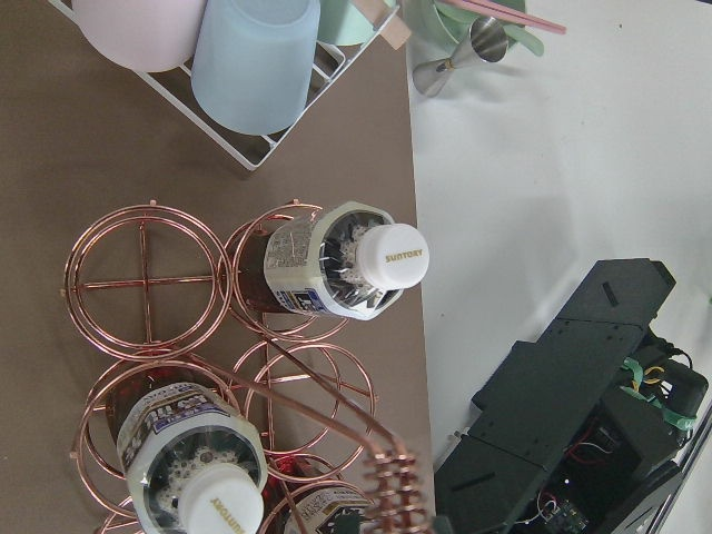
Pixel (683, 302) closer than pixel (183, 329)?
A) No
B) Yes

A

checking depth order, pixel (477, 327) or pixel (28, 175) nearer the camera?
A) pixel (28, 175)
B) pixel (477, 327)

A

Based on this photo, what's the distance between pixel (28, 175) and pixel (477, 327)?
A) 48.4 cm
B) 29.2 cm
C) 80.1 cm
D) 17.7 cm

A

Depth to pixel (241, 337), please.
A) 22.2 cm
B) 41.8 cm

B

how far is it pixel (142, 27) to pixel (241, 337)
A) 23.3 cm
B) 32.9 cm

A

